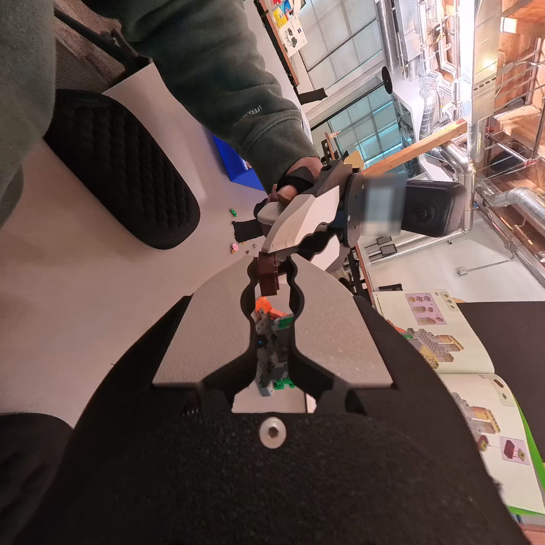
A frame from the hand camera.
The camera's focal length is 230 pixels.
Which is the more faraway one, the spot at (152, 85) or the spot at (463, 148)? The spot at (463, 148)
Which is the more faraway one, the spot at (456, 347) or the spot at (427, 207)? The spot at (456, 347)
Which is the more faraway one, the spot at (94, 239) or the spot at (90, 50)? The spot at (90, 50)
